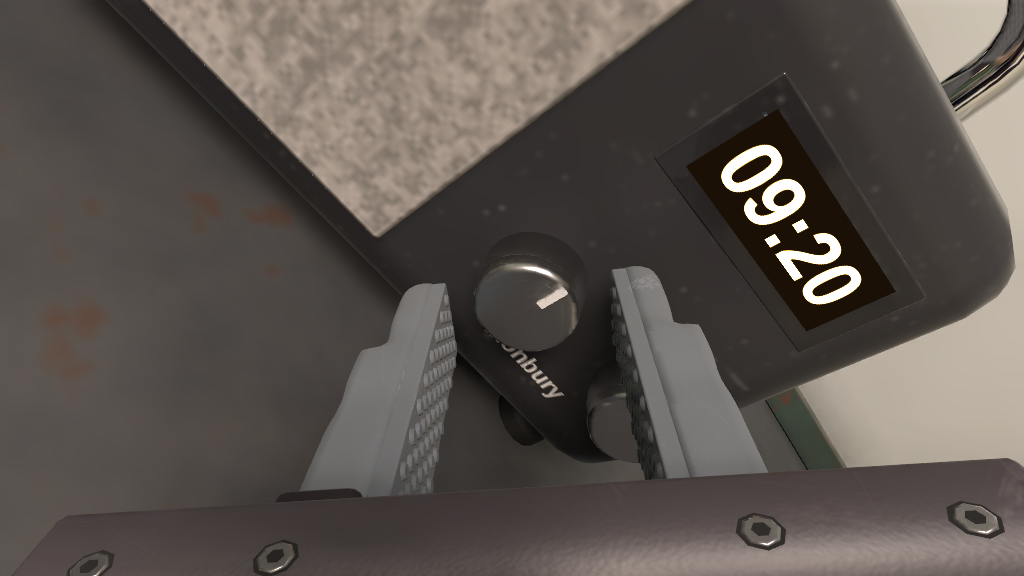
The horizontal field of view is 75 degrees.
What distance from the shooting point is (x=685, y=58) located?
0.14 meters

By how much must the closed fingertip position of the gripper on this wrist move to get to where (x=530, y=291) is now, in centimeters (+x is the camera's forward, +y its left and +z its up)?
(-0.6, 0.0, 0.5)

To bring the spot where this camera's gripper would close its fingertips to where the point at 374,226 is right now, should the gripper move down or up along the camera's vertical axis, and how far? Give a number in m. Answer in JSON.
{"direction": "up", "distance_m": 0.022}

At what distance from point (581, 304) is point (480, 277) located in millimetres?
25

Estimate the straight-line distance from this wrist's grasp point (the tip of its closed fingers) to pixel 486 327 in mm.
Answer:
12

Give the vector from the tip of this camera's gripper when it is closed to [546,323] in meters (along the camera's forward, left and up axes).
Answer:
(-0.002, -0.004, -0.003)

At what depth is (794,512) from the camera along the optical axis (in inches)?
2.71

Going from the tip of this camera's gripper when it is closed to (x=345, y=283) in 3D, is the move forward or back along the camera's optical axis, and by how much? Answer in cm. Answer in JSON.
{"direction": "forward", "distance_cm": 3.7}

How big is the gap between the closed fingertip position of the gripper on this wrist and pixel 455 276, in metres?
0.03

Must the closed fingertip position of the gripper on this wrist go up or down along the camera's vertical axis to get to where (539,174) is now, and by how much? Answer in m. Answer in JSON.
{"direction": "up", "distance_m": 0.033}

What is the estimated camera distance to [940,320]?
16.3cm

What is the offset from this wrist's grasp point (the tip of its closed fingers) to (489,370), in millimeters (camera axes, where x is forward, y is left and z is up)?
(35, 12, -19)

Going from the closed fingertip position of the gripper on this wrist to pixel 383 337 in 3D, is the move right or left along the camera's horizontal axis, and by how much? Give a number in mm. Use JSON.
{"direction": "left", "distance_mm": 44}

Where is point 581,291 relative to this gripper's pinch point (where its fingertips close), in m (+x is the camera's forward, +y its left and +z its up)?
(-0.002, -0.012, 0.005)

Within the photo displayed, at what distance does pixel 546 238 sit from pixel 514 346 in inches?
1.12

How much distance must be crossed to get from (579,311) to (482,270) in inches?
1.02

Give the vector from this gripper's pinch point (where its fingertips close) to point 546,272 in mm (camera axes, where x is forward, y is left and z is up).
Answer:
(-9, -3, 9)

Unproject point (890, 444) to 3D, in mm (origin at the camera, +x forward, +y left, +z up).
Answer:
(493, -281, -116)

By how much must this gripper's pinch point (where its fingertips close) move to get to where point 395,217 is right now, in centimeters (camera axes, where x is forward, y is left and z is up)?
(0.6, 3.5, 2.4)

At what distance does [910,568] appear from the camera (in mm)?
61
